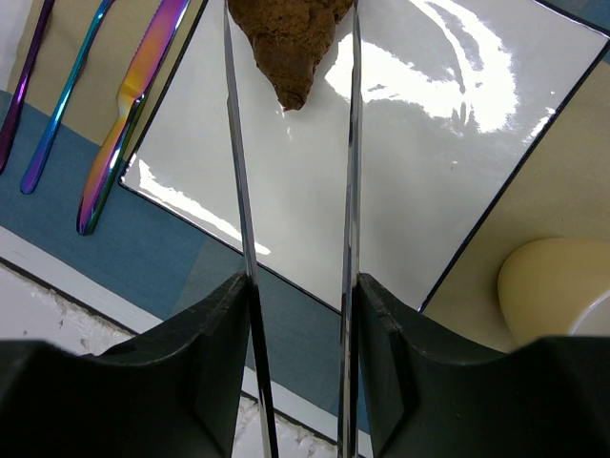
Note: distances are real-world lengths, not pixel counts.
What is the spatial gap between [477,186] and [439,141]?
0.118 ft

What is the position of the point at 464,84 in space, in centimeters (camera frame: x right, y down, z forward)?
(9.5, -8.3, 21.7)

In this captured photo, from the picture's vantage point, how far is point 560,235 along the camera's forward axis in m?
0.234

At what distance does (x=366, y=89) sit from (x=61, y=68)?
0.691 ft

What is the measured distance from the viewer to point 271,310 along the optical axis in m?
0.272

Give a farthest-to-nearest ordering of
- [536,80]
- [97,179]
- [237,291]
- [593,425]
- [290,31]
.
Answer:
[97,179] > [536,80] > [290,31] > [237,291] > [593,425]

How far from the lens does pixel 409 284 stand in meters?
0.248

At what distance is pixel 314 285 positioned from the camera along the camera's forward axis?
25.7 cm

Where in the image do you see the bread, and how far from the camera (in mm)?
(286, 38), 187 mm

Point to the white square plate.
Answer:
(410, 143)

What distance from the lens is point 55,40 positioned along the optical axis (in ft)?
0.836

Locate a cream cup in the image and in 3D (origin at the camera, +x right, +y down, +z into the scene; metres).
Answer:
(553, 286), at (0.121, 0.028, 0.178)

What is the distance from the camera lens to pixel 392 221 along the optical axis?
24.0 cm

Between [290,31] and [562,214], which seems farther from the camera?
[562,214]

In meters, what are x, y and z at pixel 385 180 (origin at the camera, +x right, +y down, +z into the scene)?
(0.053, -0.029, 0.236)

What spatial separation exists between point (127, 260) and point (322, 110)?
0.593ft

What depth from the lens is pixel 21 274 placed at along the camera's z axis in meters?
0.300

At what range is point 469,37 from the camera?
212mm

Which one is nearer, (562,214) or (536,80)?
(536,80)

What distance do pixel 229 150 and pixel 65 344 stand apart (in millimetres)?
217
